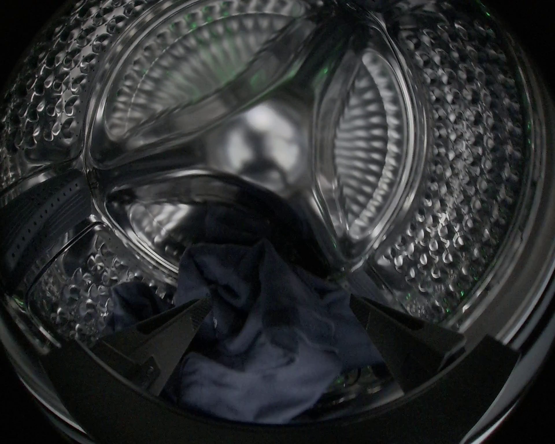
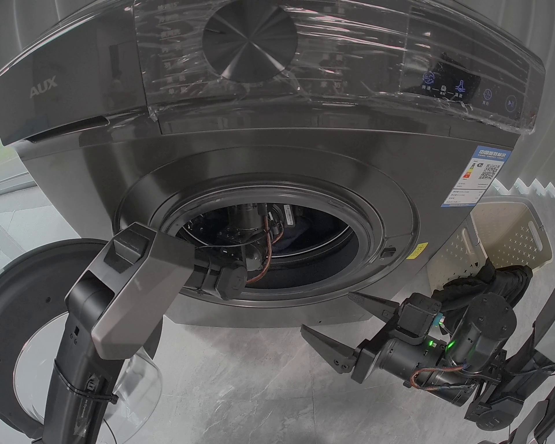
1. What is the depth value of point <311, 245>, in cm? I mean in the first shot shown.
21.1
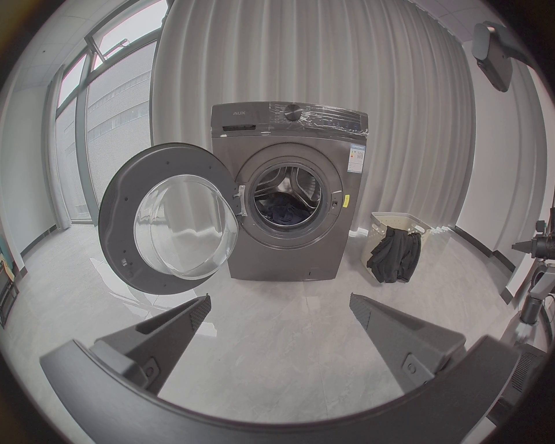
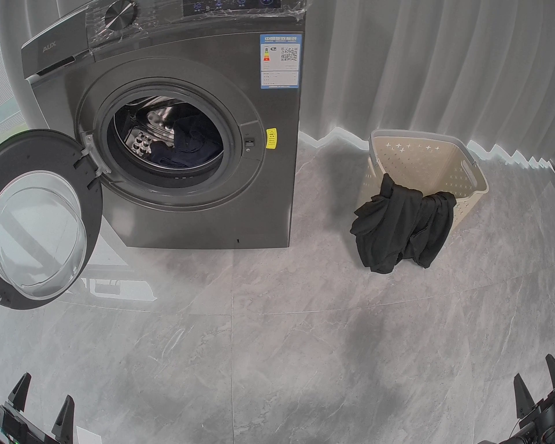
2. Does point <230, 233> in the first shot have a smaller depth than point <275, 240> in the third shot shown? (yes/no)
Yes.
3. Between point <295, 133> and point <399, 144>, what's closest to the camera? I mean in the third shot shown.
point <295, 133>
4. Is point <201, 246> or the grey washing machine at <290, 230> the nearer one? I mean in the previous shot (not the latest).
point <201, 246>
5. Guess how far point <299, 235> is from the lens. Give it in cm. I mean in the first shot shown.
20.2
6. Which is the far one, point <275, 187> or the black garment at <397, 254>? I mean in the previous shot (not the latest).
point <275, 187>
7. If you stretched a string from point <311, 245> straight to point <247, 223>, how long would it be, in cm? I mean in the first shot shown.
9.4
